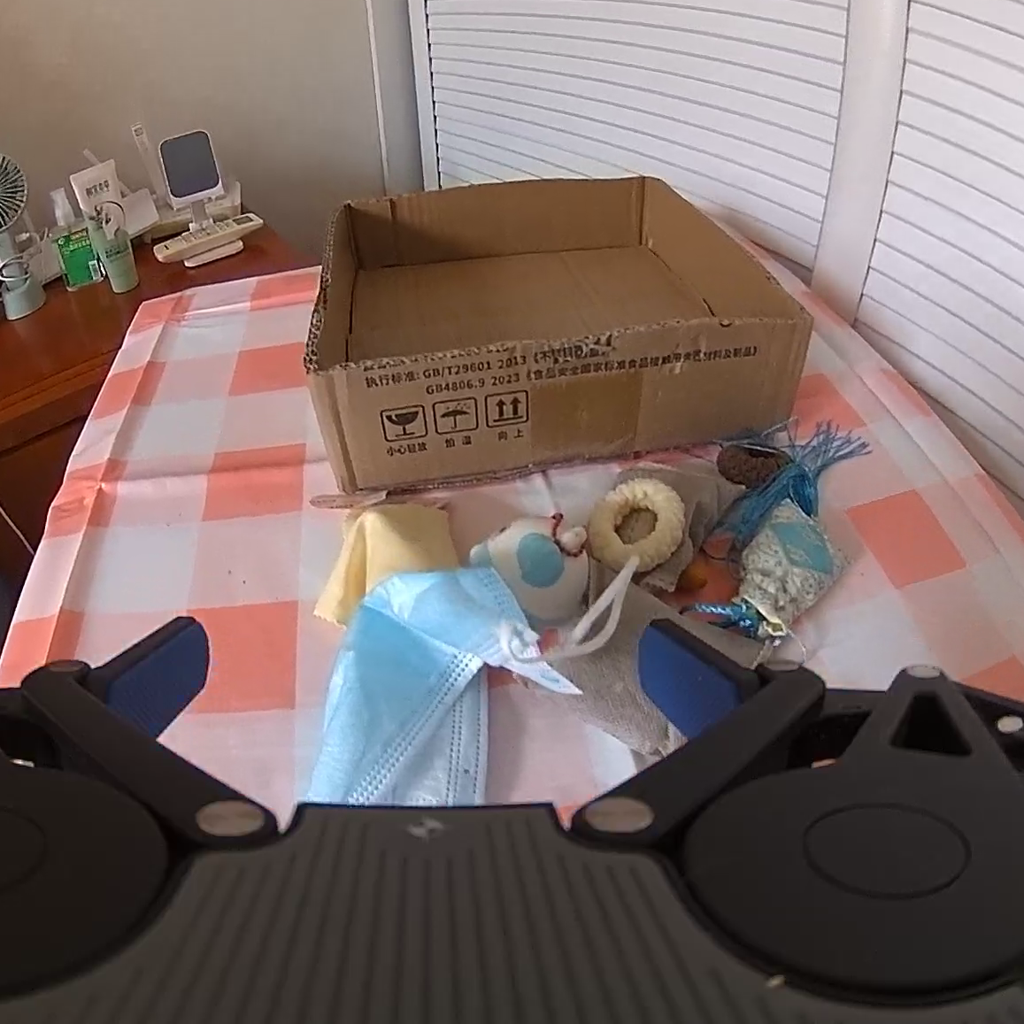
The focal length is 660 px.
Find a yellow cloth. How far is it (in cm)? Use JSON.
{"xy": [389, 538], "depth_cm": 27.9}
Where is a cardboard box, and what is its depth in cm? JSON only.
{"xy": [689, 358], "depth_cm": 29.8}
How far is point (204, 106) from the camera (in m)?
0.867
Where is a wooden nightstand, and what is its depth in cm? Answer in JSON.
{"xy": [21, 390], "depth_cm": 57.3}
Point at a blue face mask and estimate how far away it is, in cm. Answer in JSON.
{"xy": [404, 714], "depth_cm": 22.8}
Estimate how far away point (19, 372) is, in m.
0.601
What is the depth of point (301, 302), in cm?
51.1
